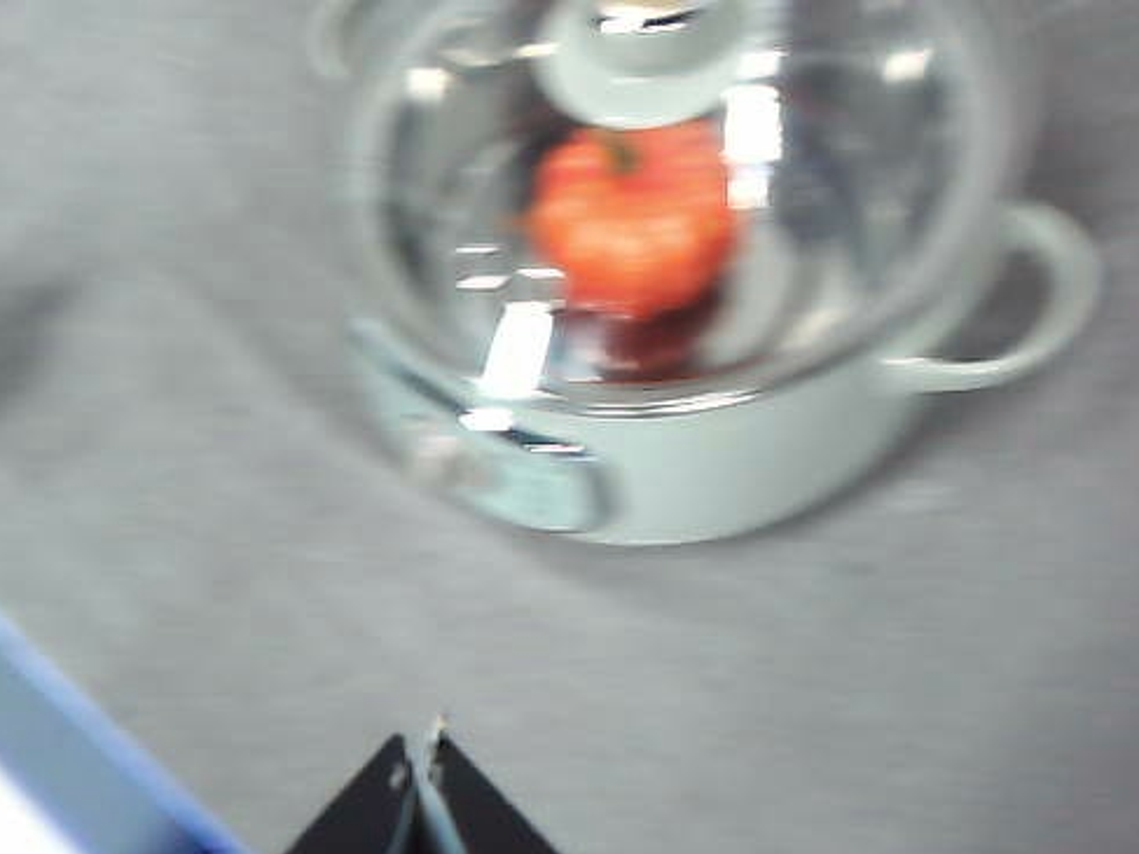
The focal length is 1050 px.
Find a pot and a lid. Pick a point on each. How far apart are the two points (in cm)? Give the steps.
Pot: pixel (871, 122), depth ~ 42.6 cm
Lid: pixel (625, 209), depth ~ 39.9 cm
Gap across the image ~ 11.2 cm
Depth gap = 42.6 - 39.9 = 2.7 cm
Total distance = sqrt(gap across the image**2 + depth gap**2) = sqrt(11.2**2 + 2.7**2) = 11.5 cm
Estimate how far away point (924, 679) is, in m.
0.421
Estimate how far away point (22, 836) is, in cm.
47.1
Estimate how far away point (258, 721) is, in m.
0.469
